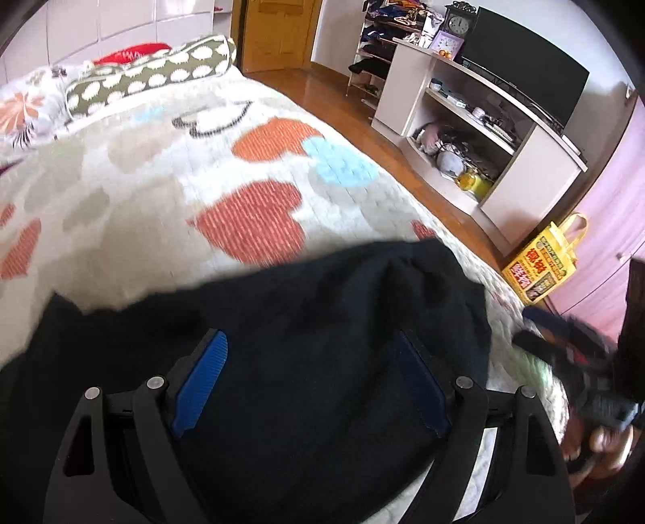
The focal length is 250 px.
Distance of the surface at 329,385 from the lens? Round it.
Around 13 cm.
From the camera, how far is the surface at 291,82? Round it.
It's roughly 185 cm from the lens.
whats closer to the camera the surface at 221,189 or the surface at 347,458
The closer one is the surface at 347,458.
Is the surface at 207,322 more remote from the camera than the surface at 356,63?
nope
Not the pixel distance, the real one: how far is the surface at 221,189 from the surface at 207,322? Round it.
Close to 12 cm.
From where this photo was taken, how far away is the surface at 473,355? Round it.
Roughly 15 cm from the viewpoint.
